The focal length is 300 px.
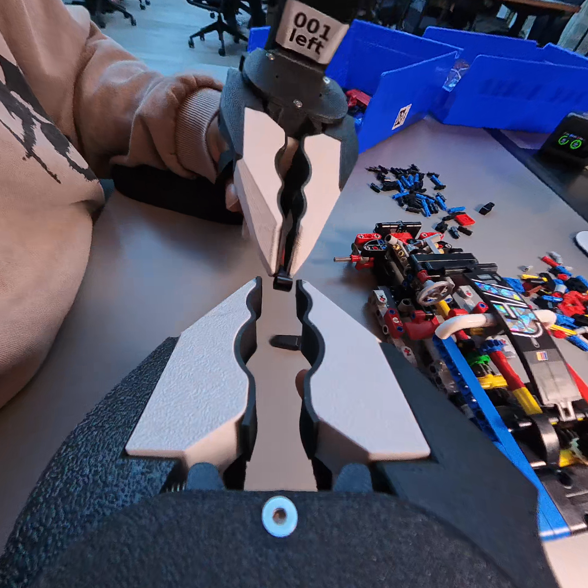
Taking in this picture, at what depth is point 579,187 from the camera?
0.473 metres

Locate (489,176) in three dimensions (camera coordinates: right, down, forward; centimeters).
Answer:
(28.5, -17.0, 46.0)

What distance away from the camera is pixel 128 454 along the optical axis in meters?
0.059

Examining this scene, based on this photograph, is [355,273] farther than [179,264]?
Yes

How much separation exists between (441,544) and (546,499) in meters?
0.130

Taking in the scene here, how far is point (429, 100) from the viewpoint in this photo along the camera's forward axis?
0.545 m

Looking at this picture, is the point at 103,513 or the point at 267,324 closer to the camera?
the point at 103,513

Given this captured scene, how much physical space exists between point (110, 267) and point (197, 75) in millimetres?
186

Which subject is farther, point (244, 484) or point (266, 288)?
point (266, 288)

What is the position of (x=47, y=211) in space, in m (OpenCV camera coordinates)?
(-0.177, -0.058, 0.206)

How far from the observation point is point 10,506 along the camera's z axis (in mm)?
134

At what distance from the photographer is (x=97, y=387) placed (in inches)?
7.02

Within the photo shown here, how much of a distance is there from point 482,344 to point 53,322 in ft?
0.911

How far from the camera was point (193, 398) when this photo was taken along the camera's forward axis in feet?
0.237

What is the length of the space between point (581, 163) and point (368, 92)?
0.387m

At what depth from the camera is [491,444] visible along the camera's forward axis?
0.065 metres

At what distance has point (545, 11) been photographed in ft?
8.630

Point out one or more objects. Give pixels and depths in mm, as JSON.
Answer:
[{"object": "grey table", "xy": [165, 282], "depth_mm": 243}, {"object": "small black peg", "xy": [282, 279], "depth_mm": 148}]
